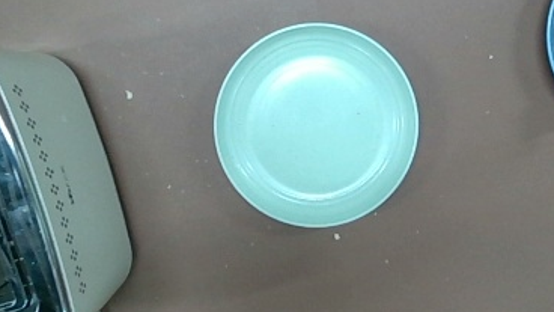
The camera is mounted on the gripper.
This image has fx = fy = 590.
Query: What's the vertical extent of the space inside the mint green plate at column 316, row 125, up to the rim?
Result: 15 mm
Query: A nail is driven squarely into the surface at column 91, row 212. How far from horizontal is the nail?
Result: 2°
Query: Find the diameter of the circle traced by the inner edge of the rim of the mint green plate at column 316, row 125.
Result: 184 mm
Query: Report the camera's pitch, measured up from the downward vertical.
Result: 8°
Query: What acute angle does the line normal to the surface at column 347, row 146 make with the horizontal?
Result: 88°
